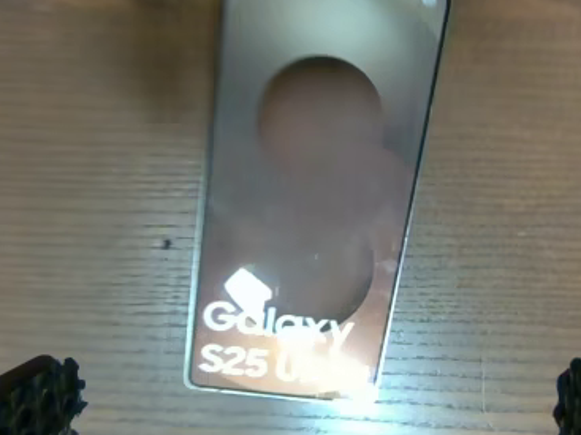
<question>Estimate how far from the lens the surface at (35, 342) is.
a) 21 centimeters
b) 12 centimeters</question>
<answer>a) 21 centimeters</answer>
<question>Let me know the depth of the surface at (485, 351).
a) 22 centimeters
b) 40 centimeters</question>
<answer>a) 22 centimeters</answer>
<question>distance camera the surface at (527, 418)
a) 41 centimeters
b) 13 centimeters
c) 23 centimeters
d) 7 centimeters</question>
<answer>c) 23 centimeters</answer>
